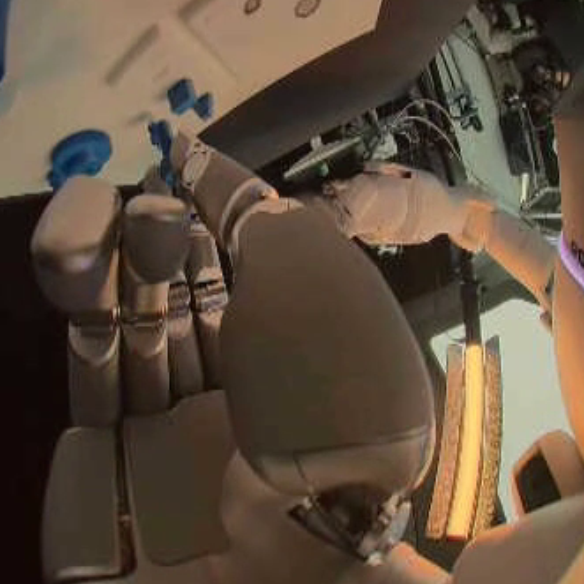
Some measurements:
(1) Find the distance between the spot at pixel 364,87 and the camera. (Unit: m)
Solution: ~0.390 m
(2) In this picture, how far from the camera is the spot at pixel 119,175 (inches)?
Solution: ~9.6 in
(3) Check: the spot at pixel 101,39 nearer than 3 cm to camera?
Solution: no
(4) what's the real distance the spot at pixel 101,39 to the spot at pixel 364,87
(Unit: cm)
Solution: ~45.6 cm
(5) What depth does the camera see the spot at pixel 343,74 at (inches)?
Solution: ~11.8 in
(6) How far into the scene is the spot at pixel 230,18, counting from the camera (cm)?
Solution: ~11.1 cm
